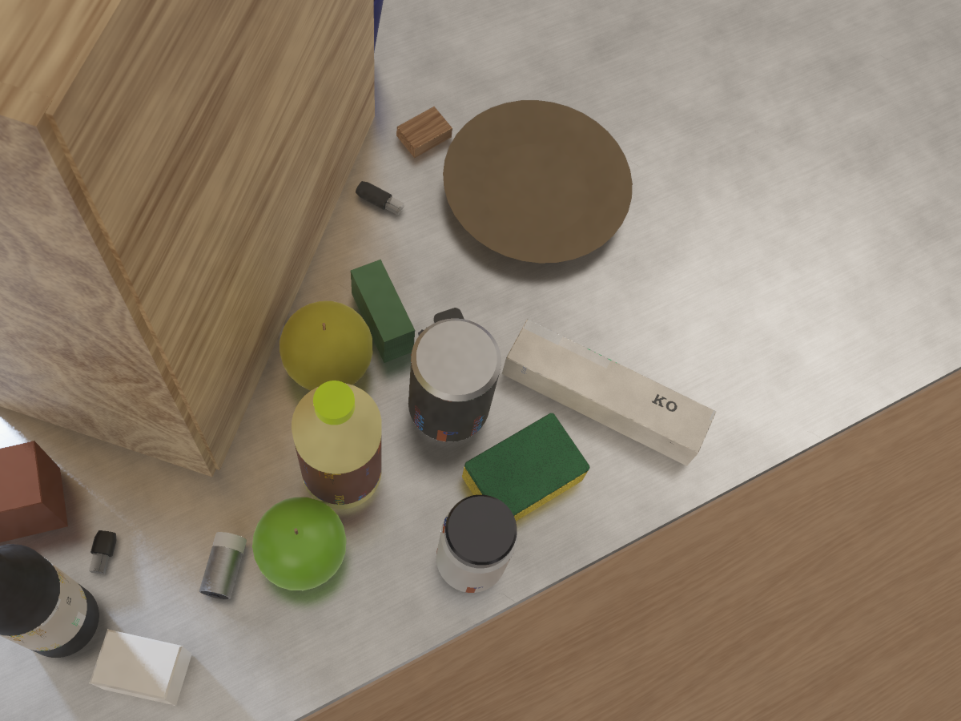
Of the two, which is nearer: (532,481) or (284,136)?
(284,136)

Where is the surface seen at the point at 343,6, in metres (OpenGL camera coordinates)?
(-0.108, 0.281, -0.841)

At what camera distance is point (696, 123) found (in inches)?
43.75

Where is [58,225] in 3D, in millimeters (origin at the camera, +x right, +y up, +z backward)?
(-213, 68, -536)

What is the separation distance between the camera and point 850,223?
107.9 cm

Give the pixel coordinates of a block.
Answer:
[424,131]

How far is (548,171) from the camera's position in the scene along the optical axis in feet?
3.501

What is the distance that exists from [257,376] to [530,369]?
0.244 m

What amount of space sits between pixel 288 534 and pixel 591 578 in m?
0.803

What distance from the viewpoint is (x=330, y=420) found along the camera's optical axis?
0.769 m

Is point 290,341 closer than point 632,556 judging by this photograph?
Yes

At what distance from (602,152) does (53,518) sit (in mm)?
615

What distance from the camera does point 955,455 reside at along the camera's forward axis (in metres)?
1.680

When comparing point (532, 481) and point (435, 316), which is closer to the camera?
point (532, 481)

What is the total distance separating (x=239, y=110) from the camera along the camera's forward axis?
681 millimetres

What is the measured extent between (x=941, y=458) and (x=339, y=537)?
117.7 cm

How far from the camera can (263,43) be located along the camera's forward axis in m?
0.685

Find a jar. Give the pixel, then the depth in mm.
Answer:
(476, 543), 809 mm

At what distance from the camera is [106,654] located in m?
0.808
